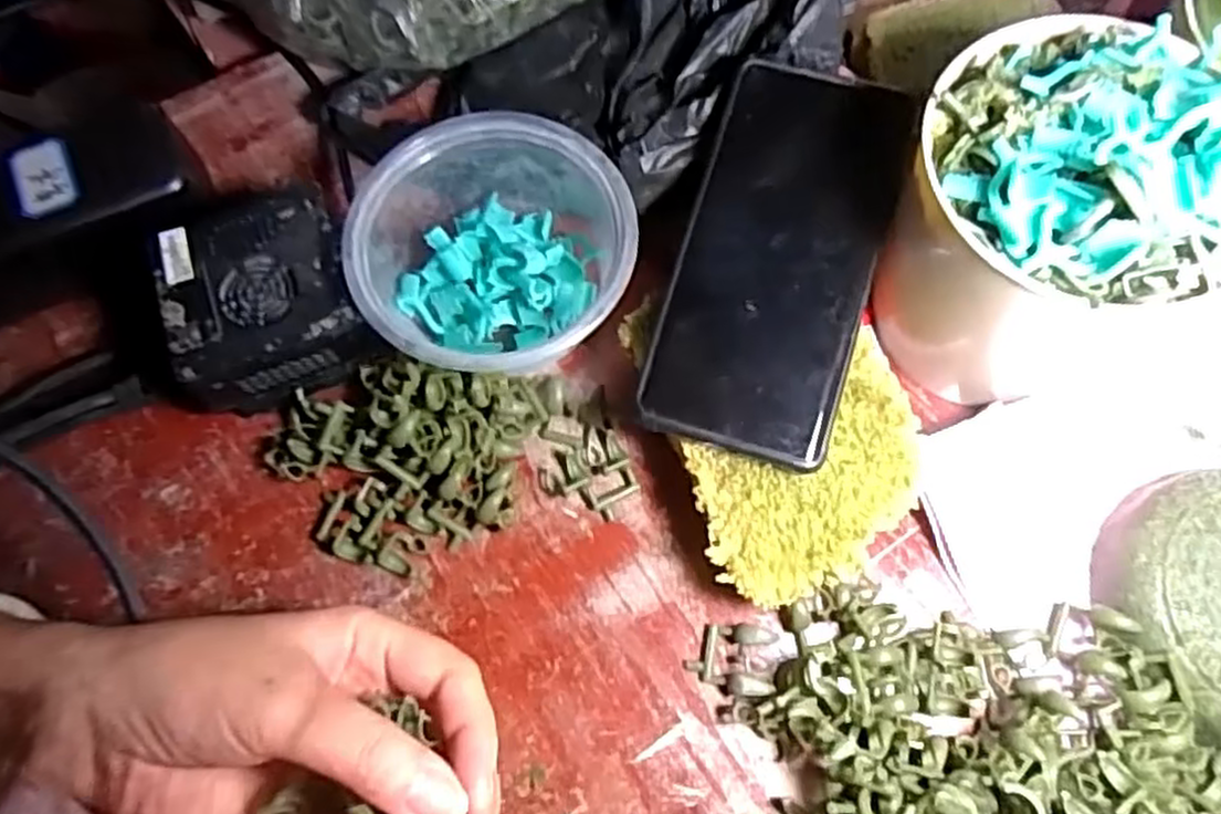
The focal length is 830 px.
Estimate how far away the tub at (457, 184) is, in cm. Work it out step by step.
Edges: (340, 244), (638, 244)
True span across the line of sight ≈ 12.9 cm
Apparent span = 638 - 340 = 298 px
Distance = focal length × true span / apparent span = 830 × 12.9 / 298 = 35.9 cm
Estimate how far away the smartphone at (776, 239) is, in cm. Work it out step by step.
Edges: (831, 75), (722, 447)
True span across the line of sight ≈ 15.3 cm
Apparent span = √((831 - 722)² + (447 - 75)²) = 388 px
Distance = focal length × true span / apparent span = 830 × 15.3 / 388 = 32.7 cm
